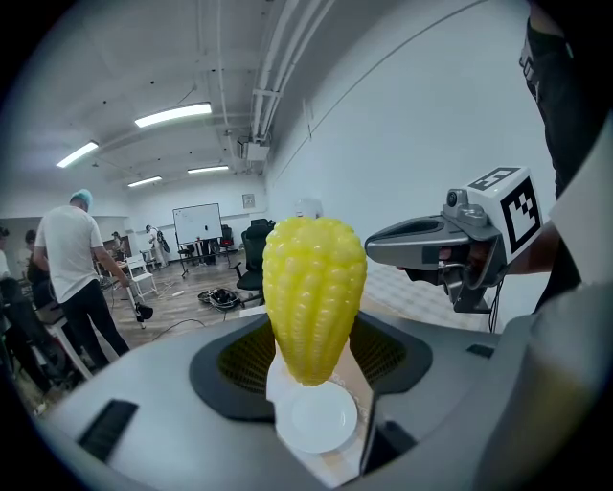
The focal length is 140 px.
(1) Could you estimate how far pixel column 425, row 151 is from the camera?
Solution: Around 0.57 metres
(2) depth of pixel column 184, row 177
Solution: Around 3.95 metres
(3) depth check: pixel column 261, row 193 vs pixel column 237, row 133, which is farther
Solution: Pixel column 261, row 193
(4) For this image, determine the depth of pixel column 275, row 138.
Solution: Around 2.88 metres
(5) Depth estimate for pixel column 283, row 142, please.
Solution: Around 2.43 metres
(6) the depth at pixel column 233, row 144?
Solution: Around 3.13 metres
(7) how far apart pixel column 237, row 133 and pixel column 184, row 177
Solution: Around 2.98 metres
(8) How much distance lies between pixel column 425, row 151 and pixel column 261, row 193, point to point?
Solution: Around 5.59 metres
